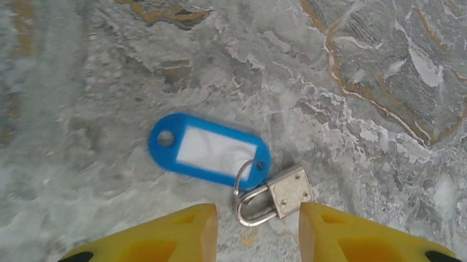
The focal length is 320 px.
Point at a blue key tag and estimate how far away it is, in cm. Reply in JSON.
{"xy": [192, 146], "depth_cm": 12.3}
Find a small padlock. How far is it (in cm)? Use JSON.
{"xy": [290, 189], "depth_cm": 13.1}
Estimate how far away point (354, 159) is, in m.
0.150
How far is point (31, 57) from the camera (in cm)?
10.5
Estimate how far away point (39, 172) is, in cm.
10.7
